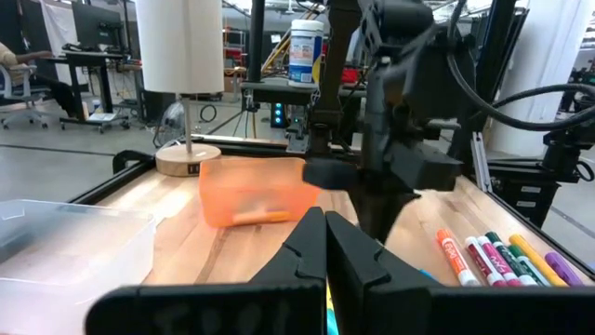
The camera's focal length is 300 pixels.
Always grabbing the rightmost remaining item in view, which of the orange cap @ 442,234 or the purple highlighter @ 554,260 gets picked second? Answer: The orange cap
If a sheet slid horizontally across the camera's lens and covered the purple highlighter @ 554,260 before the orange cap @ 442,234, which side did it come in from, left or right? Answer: Right
